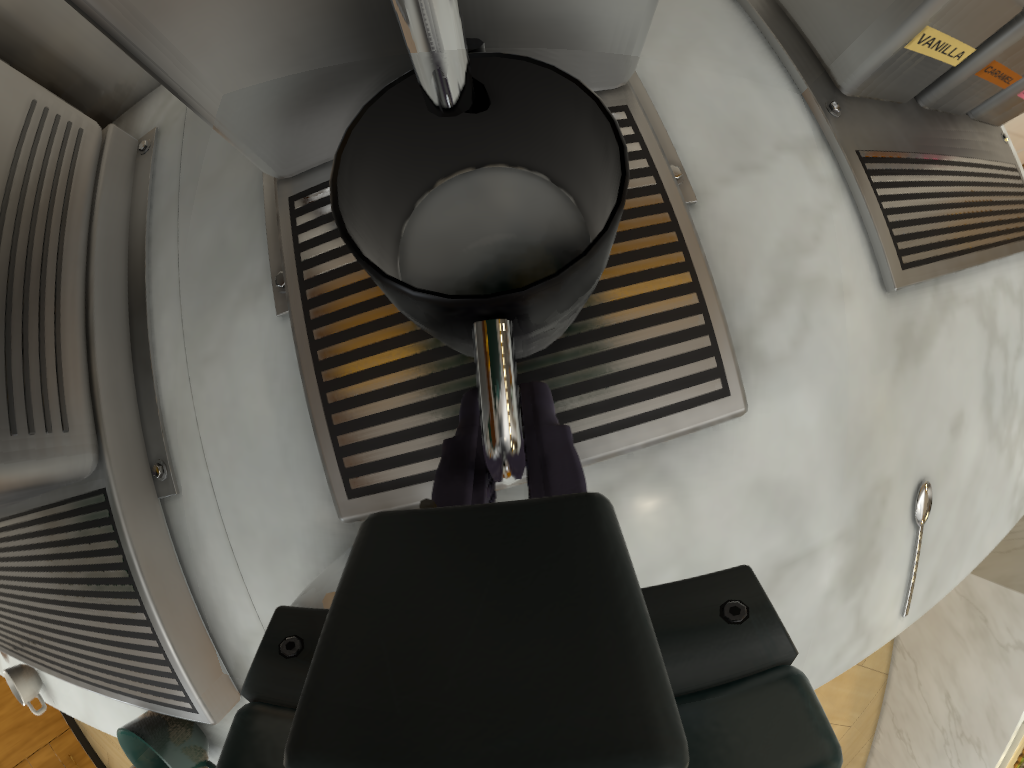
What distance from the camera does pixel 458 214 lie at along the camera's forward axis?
0.548ft

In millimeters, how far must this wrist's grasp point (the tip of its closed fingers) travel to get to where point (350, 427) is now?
84

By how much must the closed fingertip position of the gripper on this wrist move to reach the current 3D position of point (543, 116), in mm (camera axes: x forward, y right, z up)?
(-47, 12, 95)

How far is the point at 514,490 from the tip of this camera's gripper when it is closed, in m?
0.081

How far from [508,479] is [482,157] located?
0.129 m

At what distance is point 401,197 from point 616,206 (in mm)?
94

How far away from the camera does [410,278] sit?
0.548ft

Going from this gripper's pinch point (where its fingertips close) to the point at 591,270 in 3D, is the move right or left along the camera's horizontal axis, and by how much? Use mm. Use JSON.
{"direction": "right", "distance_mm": 22}

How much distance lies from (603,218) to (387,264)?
8.0cm

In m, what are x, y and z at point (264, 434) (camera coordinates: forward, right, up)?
(0.235, -0.154, -0.032)

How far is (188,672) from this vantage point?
19.2 cm

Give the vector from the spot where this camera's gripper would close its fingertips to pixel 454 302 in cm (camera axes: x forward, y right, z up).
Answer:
(-7.6, -1.1, 2.6)

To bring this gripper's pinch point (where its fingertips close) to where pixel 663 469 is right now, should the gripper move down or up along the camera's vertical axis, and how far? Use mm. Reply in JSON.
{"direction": "down", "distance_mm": 41}

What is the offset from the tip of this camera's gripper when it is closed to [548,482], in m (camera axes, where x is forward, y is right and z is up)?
(-0.065, 0.011, -0.016)

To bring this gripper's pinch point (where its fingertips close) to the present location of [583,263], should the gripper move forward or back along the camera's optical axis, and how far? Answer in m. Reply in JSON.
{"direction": "back", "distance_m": 0.076}

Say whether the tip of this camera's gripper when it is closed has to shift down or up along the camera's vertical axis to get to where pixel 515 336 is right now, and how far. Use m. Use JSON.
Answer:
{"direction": "up", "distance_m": 0.022}

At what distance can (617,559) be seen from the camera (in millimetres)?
39

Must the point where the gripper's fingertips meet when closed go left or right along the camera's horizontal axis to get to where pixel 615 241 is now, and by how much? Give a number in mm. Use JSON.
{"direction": "right", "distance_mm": 52}

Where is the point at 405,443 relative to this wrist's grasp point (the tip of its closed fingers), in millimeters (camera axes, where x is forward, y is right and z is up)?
(29, -49, -20)

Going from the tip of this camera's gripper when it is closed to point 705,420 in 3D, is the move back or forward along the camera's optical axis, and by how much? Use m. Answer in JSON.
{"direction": "forward", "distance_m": 0.026}
